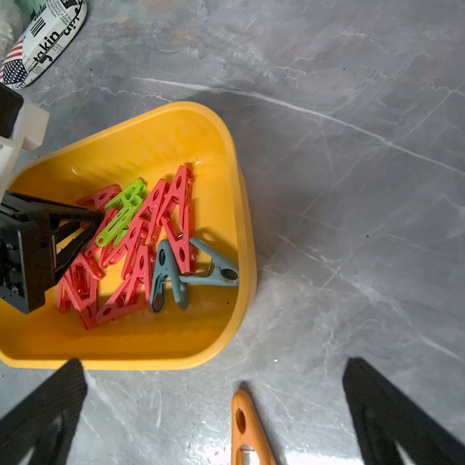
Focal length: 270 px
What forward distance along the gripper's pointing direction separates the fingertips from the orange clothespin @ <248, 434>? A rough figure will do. About 0.04m.
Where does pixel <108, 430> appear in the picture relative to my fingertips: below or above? Below.
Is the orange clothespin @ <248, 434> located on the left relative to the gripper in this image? No.
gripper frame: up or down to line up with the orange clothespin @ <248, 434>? Down.
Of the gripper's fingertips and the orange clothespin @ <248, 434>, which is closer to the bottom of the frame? The orange clothespin @ <248, 434>.
